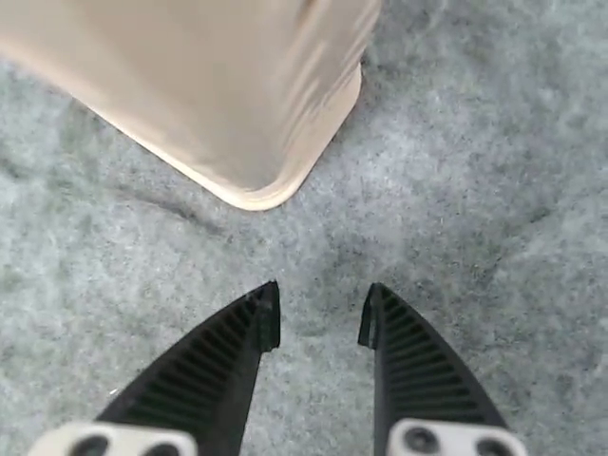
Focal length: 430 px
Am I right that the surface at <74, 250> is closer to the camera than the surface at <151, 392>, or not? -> no
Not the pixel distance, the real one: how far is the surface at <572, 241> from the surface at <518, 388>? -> 5.5 cm
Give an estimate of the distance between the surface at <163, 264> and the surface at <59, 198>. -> 4.4 cm
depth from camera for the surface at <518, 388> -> 15.1 cm
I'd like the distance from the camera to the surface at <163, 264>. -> 15.4 cm
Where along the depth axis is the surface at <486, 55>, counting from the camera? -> 15.7 cm
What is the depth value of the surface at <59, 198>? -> 15.5 cm
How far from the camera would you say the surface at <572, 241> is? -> 15.4 cm
